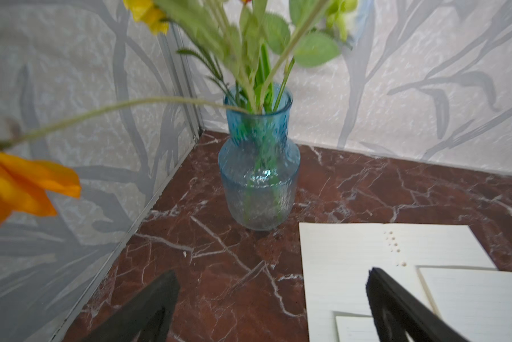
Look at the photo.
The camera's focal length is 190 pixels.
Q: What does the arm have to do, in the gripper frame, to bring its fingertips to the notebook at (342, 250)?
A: 4.4 inches right, 6.1 inches down, 6.2 inches forward.
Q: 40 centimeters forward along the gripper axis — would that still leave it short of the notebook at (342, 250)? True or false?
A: False.
